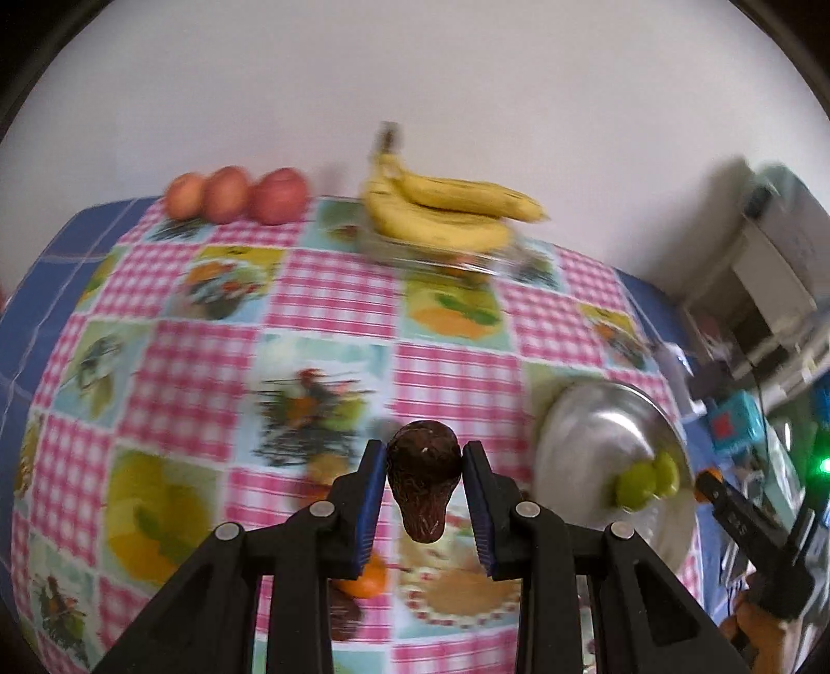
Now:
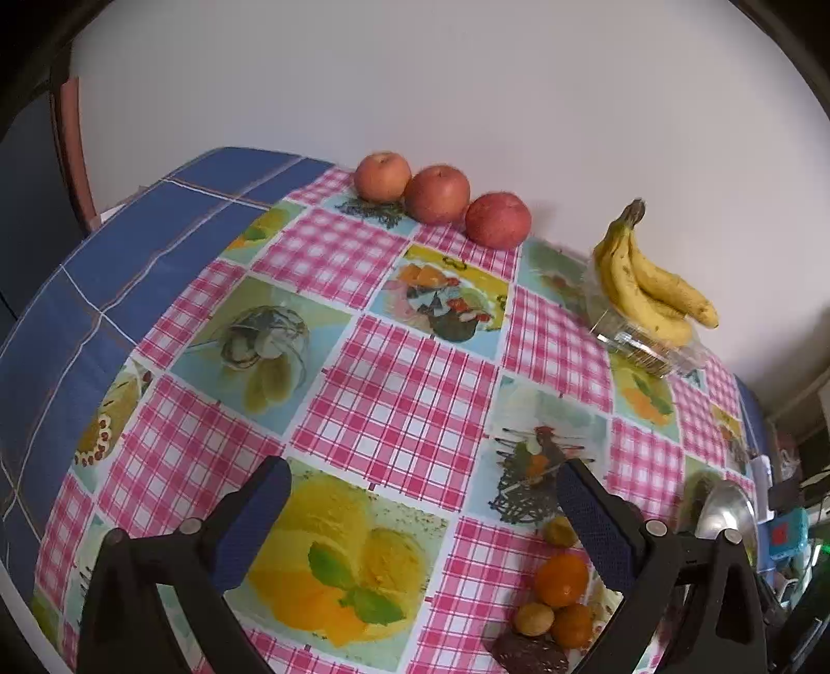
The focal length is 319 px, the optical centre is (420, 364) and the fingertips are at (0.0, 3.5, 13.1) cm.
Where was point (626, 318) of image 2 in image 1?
[397, 240]
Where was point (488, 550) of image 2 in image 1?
[258, 494]
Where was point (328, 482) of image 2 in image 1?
[139, 457]
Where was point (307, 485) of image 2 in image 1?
[127, 462]
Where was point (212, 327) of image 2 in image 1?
[72, 367]
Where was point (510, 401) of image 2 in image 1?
[272, 355]
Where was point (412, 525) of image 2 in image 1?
[194, 479]
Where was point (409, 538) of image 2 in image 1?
[194, 490]
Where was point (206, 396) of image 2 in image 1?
[71, 418]
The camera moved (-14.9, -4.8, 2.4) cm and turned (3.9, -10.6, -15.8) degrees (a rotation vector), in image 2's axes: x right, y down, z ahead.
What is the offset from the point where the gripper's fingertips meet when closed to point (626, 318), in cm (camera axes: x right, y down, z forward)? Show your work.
Match in image 1: (397, 240)
Lens distortion: too large to triangulate
Estimated depth ≈ 27.0 cm
Right of the camera ≈ 20.7 cm
Down from the camera ≈ -4.7 cm
From the fingertips = (right, down, depth) - fingertips = (20.7, -4.7, 27.0) - (0.0, 3.5, 13.1) = (20.7, -8.2, 13.9) cm
Between the fingers? no
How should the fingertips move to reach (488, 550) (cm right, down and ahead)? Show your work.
Match in image 1: (258, 494)
Lens distortion: too large to triangulate
Estimated depth ≈ 18.7 cm
Right of the camera ≈ 4.7 cm
Down from the camera ≈ 12.7 cm
From the fingertips = (right, down, depth) - fingertips = (4.7, 12.7, 18.7) - (0.0, 3.5, 13.1) = (4.7, 9.2, 5.6) cm
Between the fingers? no
